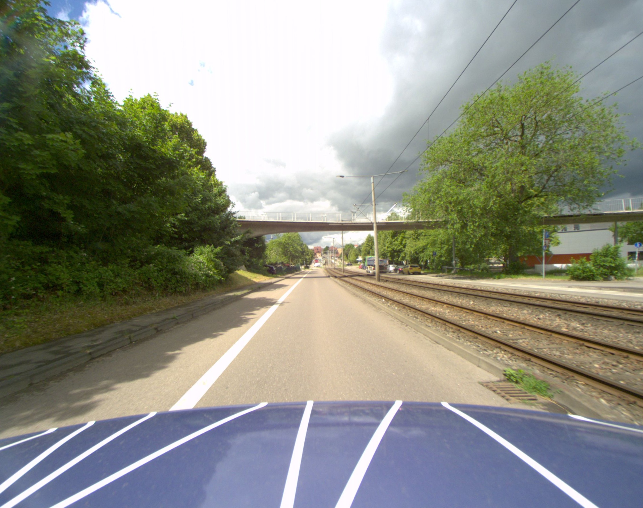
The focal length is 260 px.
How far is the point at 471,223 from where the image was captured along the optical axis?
79.0 feet

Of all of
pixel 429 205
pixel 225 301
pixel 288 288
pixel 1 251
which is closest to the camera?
pixel 1 251

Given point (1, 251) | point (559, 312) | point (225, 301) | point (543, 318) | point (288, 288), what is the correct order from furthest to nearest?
point (288, 288)
point (225, 301)
point (559, 312)
point (543, 318)
point (1, 251)

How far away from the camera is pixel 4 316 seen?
5.34 meters

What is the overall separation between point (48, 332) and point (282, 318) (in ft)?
18.9

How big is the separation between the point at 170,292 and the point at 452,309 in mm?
11341

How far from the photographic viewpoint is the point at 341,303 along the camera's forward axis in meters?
12.0

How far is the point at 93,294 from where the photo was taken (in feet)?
23.7

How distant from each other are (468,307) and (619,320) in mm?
3675

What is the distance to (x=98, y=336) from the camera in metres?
6.06

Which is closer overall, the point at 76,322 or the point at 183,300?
the point at 76,322

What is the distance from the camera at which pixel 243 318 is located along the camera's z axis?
8.75 metres

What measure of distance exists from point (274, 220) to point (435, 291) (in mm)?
24281

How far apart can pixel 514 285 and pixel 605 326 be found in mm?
13727

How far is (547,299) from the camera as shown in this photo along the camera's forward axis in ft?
34.7

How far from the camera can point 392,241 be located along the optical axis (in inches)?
2153

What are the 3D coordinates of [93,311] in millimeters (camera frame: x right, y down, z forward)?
(-6559, 1660, 7146)

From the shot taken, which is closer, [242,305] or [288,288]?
[242,305]

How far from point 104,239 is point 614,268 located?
99.7 feet

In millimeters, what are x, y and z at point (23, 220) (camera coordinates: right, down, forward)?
(-8655, -960, 7298)

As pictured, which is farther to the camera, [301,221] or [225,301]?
[301,221]

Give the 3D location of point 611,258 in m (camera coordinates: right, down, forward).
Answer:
(20.56, 0.40, 19.59)

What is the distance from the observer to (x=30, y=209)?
22.5 ft
